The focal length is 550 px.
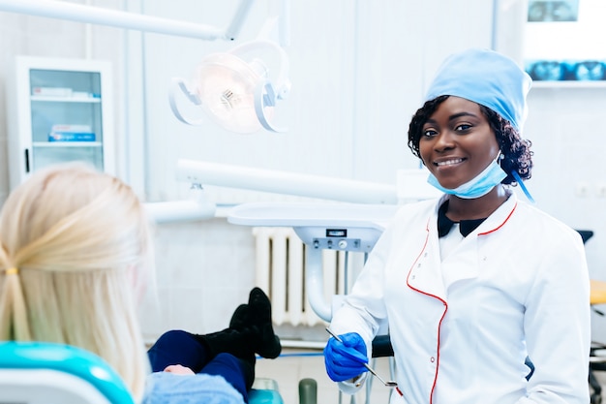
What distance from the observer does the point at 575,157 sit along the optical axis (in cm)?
286

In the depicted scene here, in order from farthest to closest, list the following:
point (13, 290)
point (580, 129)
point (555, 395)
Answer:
point (580, 129) > point (555, 395) > point (13, 290)

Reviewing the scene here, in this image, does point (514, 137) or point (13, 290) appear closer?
point (13, 290)

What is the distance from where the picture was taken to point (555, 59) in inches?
109

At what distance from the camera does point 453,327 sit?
1.08m

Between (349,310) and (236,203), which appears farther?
(236,203)

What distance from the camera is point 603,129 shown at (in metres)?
2.83

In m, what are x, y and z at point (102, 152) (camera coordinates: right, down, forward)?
(-1.05, -0.26, 2.88)

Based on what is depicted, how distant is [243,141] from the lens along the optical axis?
9.68 ft

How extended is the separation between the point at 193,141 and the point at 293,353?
128 centimetres

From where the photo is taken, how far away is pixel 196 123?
3.79 feet

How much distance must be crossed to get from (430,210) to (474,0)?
6.34 feet

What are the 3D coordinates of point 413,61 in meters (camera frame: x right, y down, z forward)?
(0.58, -0.73, 2.87)

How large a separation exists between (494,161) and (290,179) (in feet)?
1.88

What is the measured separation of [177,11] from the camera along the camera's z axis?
2.90 meters

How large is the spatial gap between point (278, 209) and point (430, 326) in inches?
26.3

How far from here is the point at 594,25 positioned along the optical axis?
2.74 metres

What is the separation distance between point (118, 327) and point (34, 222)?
0.48 feet

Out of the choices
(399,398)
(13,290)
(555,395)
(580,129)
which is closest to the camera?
(13,290)

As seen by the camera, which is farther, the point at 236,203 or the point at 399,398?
the point at 236,203

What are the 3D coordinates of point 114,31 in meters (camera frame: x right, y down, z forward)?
(-1.02, -0.92, 2.98)

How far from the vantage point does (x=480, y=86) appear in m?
1.08

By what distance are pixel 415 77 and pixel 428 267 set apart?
75.8 inches
